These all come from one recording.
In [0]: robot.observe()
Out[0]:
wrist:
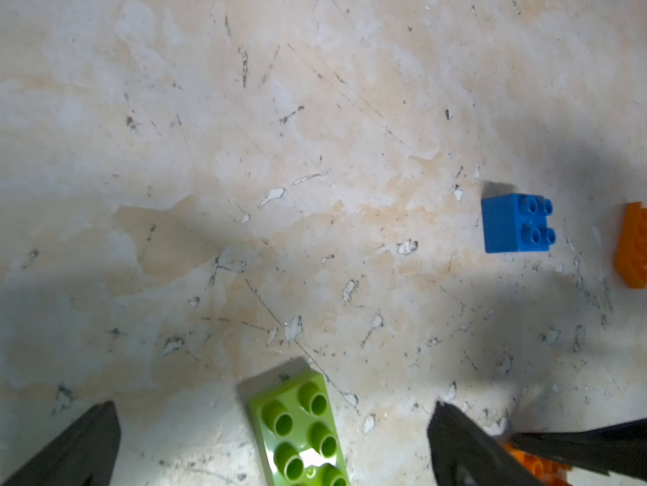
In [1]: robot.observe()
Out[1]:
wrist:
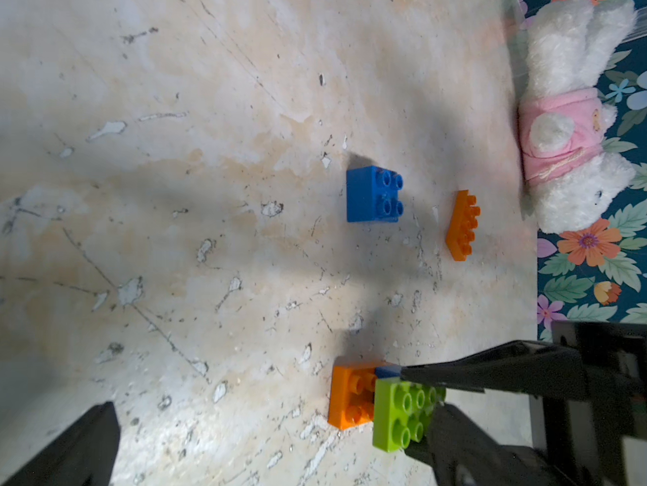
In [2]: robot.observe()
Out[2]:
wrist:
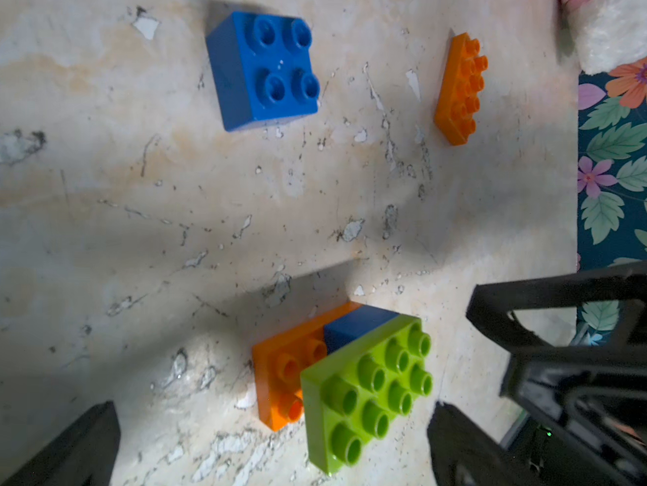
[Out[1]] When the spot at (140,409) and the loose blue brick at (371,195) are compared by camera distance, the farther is the loose blue brick at (371,195).
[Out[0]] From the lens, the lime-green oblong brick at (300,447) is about 13.3 centimeters away.
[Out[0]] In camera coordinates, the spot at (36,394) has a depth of 9.5 centimeters.
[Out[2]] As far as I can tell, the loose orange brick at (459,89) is 23.2 centimeters from the camera.
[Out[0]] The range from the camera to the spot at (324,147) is 16.2 centimeters.
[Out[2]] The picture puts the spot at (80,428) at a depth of 7.0 centimeters.
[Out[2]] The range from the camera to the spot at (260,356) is 13.0 centimeters.
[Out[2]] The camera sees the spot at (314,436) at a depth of 10.9 centimeters.
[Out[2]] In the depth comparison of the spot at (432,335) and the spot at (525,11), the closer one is the spot at (432,335).
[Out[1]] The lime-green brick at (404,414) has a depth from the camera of 18.2 centimeters.
